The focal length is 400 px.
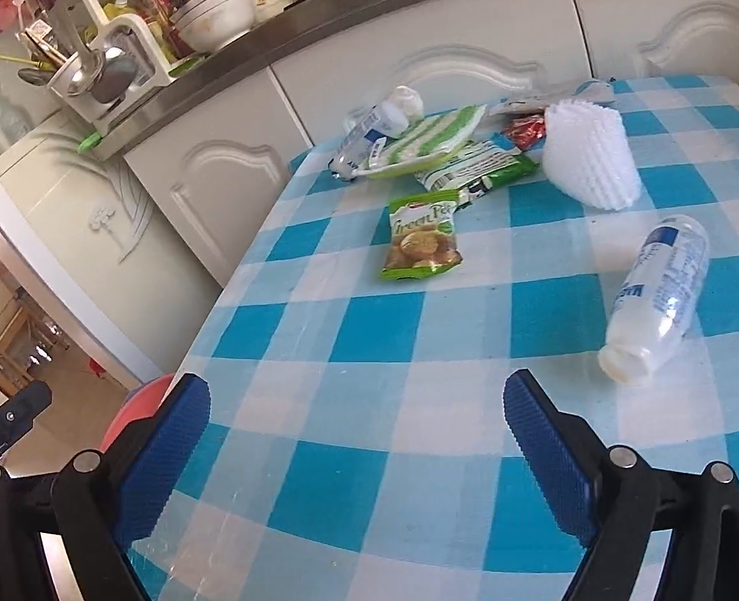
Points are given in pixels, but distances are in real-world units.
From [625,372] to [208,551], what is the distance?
0.237 m

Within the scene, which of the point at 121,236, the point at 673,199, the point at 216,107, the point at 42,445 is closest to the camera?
the point at 673,199

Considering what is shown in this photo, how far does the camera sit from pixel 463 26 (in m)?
0.380

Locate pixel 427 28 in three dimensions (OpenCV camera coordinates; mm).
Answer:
(73, -326, 392)

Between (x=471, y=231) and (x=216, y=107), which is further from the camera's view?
(x=216, y=107)

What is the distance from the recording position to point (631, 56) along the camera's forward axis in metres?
0.340

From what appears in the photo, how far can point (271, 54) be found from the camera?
0.450 meters

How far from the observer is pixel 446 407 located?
198mm

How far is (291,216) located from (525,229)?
0.835 feet

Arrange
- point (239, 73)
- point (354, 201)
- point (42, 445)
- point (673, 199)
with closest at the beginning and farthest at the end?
point (673, 199), point (354, 201), point (239, 73), point (42, 445)

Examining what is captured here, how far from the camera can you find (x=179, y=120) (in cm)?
56.4

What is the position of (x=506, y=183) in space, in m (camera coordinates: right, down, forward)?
(0.116, -0.096, 0.307)

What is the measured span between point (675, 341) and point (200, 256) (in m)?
0.858

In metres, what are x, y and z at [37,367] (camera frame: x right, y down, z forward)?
(-2.388, 0.551, 2.081)

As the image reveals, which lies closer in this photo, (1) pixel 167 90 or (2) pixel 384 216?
(2) pixel 384 216

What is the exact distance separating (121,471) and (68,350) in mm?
2755

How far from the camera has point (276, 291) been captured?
32.9cm

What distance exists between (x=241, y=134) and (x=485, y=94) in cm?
37.6

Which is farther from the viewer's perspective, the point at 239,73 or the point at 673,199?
the point at 239,73

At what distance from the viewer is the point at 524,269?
0.239 meters

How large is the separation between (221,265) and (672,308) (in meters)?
0.831

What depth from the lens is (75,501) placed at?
0.054 metres

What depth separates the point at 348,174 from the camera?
0.398 m
